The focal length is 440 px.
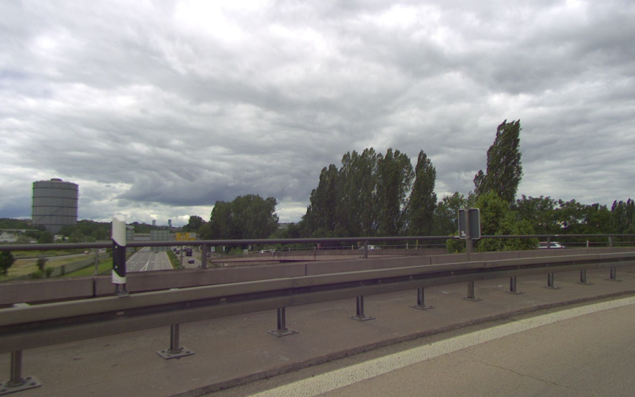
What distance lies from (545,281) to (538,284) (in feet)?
2.01

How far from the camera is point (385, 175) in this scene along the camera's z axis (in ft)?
253

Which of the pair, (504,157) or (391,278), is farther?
(504,157)

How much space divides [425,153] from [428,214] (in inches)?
495

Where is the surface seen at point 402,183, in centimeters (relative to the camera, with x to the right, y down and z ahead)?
(1429, -238, 7436)

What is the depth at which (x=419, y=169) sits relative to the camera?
2815 inches

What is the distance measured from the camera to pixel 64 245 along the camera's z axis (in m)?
4.36

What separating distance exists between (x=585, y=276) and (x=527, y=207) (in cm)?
5058

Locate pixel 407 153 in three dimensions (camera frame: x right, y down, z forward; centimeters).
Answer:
(1615, -763, 7920)

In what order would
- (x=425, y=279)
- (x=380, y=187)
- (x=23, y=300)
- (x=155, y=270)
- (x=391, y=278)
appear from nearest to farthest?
(x=155, y=270), (x=391, y=278), (x=425, y=279), (x=23, y=300), (x=380, y=187)

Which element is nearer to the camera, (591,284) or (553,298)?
(553,298)

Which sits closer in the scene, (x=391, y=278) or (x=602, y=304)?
(x=391, y=278)

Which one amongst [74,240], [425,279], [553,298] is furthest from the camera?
[553,298]

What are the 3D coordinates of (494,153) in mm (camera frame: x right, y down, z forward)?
(21964, -5372, 55643)

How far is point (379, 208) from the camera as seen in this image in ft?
256

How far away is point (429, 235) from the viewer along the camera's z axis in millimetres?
8377

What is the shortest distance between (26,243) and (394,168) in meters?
70.1

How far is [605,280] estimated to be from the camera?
397 inches

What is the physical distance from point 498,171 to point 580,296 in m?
50.6

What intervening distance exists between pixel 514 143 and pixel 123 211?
57776mm

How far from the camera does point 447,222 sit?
2672 inches

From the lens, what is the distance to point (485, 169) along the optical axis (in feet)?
189

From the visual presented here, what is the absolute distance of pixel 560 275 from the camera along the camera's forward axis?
1060 cm
